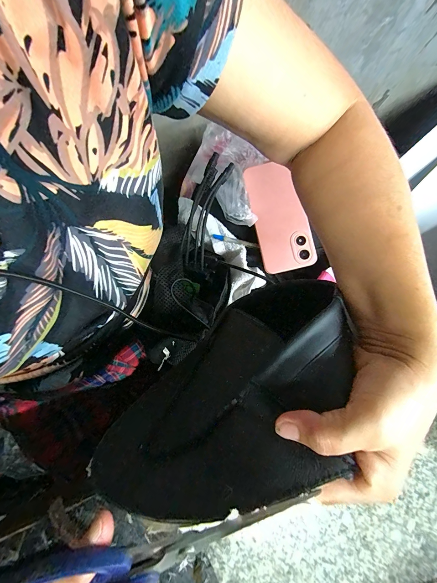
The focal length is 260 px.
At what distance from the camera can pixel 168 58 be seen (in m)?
0.147

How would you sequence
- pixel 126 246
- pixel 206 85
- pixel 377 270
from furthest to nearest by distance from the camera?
pixel 126 246, pixel 377 270, pixel 206 85

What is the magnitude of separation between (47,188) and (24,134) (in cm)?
3.5

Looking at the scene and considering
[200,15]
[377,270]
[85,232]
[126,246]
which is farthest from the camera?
[126,246]

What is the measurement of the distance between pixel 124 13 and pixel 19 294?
0.635 feet

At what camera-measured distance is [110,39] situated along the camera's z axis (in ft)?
0.418

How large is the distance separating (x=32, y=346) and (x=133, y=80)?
226mm

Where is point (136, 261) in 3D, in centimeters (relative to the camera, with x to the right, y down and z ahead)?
(-8.1, -3.0, 25.5)

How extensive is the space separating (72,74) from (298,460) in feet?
0.820

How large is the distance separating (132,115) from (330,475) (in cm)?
24.4

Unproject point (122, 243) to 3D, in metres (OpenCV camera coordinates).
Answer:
(-0.089, -0.044, 0.237)

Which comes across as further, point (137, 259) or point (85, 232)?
point (137, 259)

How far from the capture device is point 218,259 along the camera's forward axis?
1.234 feet

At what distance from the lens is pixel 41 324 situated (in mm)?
230

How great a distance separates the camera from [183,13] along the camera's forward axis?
5.09 inches

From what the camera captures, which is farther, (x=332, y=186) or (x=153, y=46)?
(x=332, y=186)

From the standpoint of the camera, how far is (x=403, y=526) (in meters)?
0.255

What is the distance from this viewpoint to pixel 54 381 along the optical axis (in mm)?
317

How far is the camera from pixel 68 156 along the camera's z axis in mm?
158

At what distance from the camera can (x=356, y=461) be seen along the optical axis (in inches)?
5.77

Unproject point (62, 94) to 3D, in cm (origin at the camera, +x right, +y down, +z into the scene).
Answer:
(-8.5, -10.7, 13.9)

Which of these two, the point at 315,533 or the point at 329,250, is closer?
the point at 329,250

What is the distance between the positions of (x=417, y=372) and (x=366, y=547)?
225mm
